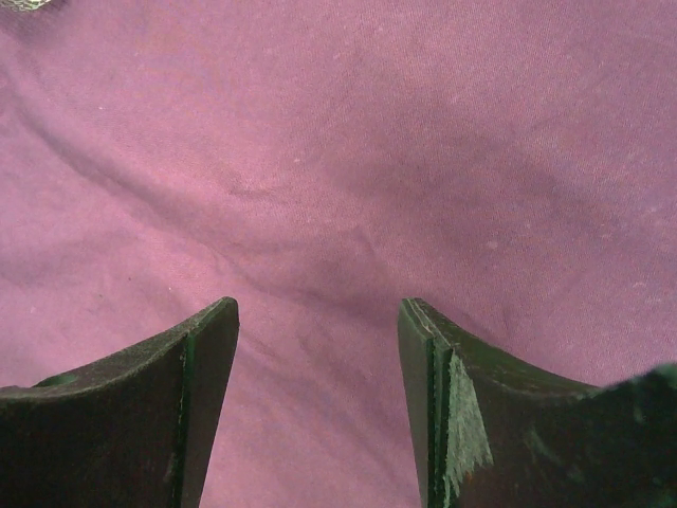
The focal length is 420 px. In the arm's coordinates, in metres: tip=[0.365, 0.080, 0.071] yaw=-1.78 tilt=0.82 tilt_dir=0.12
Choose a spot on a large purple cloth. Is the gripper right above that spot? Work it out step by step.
Large purple cloth: at (313, 161)
Spot straight below the gripper: (354, 281)
Offset right in the picture ~ -0.020 m
Offset up in the picture ~ 0.056 m
Picture right, in the arm's axes = (cos(yaw), sin(yaw)) = (cos(-1.78), sin(-1.78)) = (-0.208, -0.978)
Picture up, in the arm's axes = (-sin(yaw), cos(yaw)) = (0.978, -0.208)
Move = offset right * picture right + offset up * picture up = -0.020 * (-0.208, -0.978) + 0.056 * (0.978, -0.208) = (0.059, 0.008) m
Goal = tip + move = (0.365, 0.080) + (0.059, 0.008) = (0.424, 0.088) m
Length of the move = sqrt(0.059**2 + 0.008**2) = 0.060 m
Lined up (within 0.02 m)? 0.060 >= 0.02, so no
